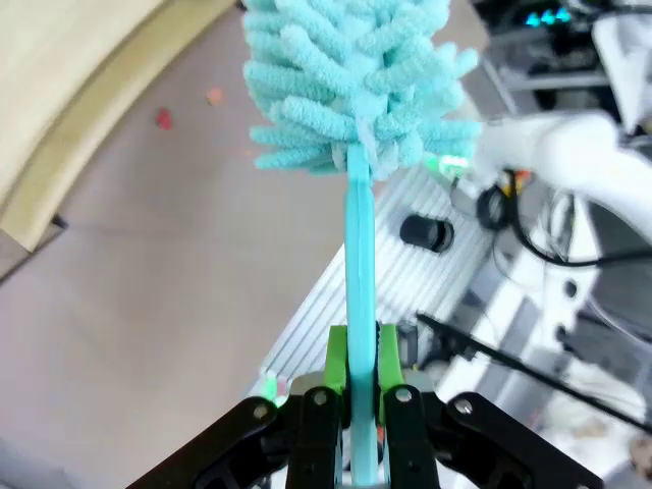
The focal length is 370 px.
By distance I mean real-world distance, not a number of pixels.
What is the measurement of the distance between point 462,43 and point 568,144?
1.028 ft

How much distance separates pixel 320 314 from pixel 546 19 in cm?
190.6

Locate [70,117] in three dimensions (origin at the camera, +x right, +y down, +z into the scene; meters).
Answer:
(-0.233, -0.121, 0.264)

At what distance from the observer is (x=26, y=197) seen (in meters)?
0.259

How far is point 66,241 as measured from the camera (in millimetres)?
415

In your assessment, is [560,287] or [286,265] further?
[560,287]

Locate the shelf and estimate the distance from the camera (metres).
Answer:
[71,93], 0.259 metres

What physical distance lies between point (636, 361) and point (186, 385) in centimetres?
274.7

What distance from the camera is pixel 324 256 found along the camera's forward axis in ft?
1.980

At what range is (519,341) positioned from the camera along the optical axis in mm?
1005

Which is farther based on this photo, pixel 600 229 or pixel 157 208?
pixel 600 229

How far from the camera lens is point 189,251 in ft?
1.645

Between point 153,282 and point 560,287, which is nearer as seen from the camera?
point 153,282

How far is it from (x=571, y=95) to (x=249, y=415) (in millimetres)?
3185

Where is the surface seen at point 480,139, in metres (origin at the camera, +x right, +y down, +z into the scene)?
(0.332, -0.241, 0.731)

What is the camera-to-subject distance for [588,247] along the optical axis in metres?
1.126

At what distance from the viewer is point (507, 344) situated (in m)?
0.977

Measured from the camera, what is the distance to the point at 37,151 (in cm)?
25.6
